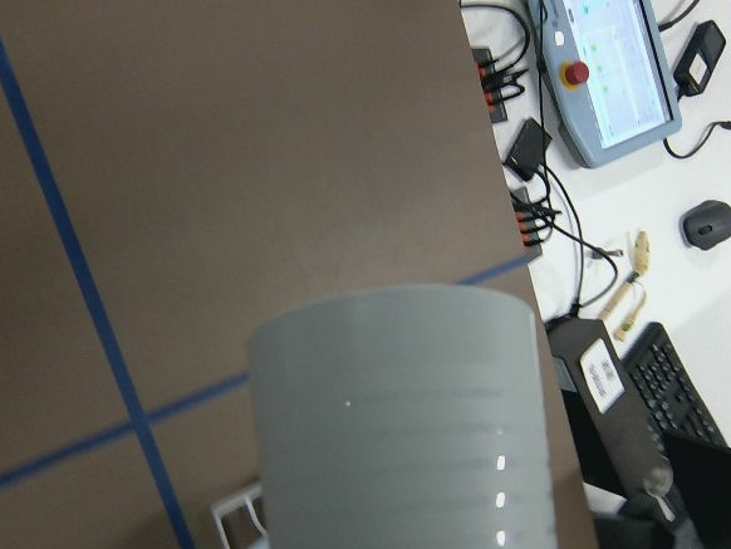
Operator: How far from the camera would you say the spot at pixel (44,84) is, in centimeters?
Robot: 39.4 cm
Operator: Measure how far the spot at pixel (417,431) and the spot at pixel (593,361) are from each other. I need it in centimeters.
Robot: 66.3 cm
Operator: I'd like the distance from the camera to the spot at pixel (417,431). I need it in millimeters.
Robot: 104 mm
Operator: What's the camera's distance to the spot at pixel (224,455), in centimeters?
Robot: 45.2 cm
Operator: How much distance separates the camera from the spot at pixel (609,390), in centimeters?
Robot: 72.0 cm
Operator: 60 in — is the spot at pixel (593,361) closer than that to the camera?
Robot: yes
